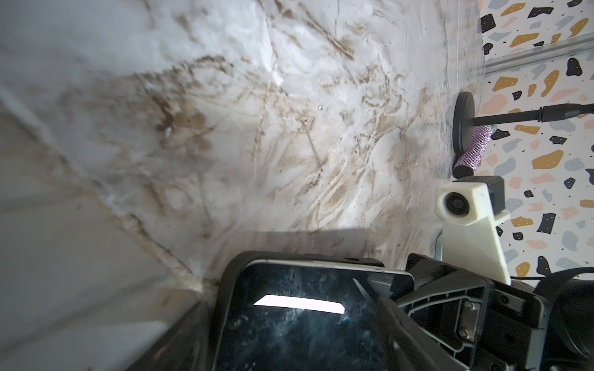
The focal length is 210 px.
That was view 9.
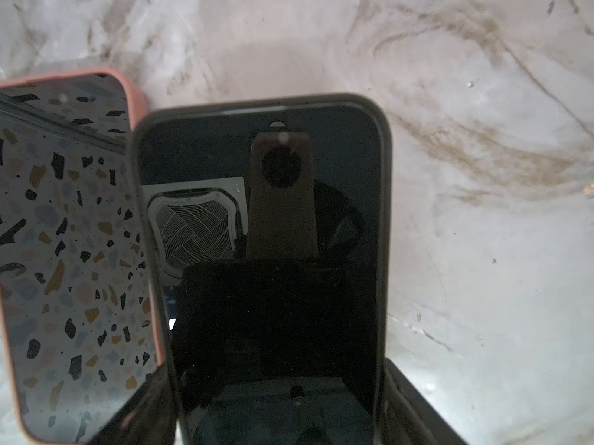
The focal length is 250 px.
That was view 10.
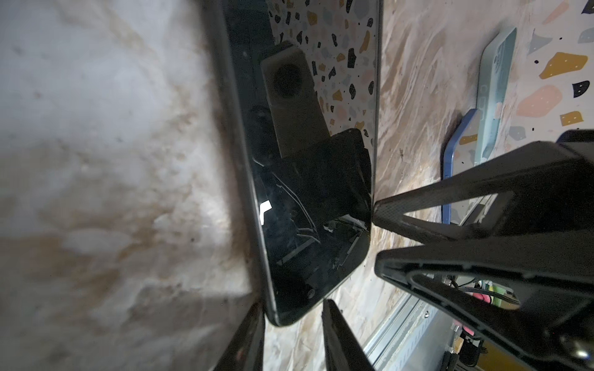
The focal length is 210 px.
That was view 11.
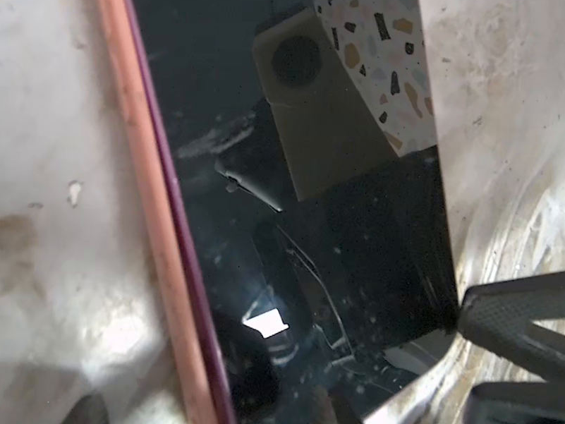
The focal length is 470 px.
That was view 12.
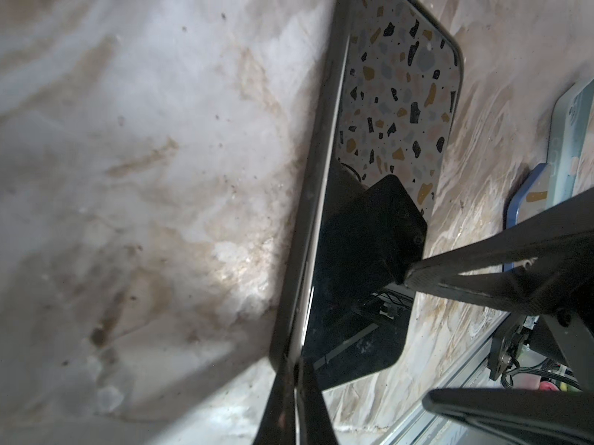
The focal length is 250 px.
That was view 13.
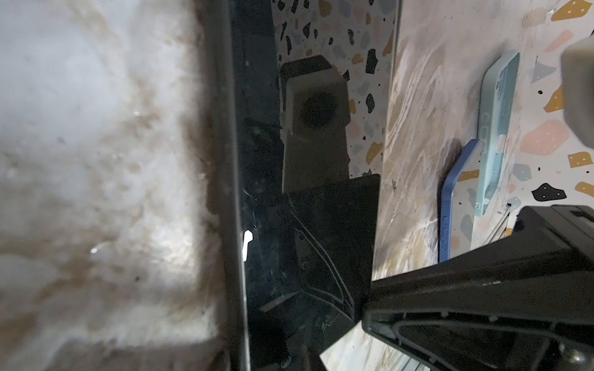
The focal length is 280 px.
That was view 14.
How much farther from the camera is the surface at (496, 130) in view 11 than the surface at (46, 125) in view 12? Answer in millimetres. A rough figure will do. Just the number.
214

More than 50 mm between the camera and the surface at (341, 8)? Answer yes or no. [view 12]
Yes.

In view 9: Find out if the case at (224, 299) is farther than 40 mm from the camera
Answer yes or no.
Yes.

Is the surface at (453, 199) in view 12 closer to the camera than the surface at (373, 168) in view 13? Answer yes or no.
No.

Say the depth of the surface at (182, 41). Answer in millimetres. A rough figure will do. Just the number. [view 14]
66

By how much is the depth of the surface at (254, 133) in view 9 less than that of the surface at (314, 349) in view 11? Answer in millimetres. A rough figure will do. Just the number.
29

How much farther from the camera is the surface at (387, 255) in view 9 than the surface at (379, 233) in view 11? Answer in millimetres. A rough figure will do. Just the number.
85

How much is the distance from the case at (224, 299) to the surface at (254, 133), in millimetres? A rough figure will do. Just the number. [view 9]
74

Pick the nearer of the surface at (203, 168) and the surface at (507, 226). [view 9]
surface at (203, 168)

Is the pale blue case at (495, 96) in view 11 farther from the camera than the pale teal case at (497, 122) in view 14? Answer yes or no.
No.

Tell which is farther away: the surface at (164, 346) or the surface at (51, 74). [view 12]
surface at (164, 346)

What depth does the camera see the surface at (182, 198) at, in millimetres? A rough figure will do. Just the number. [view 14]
71

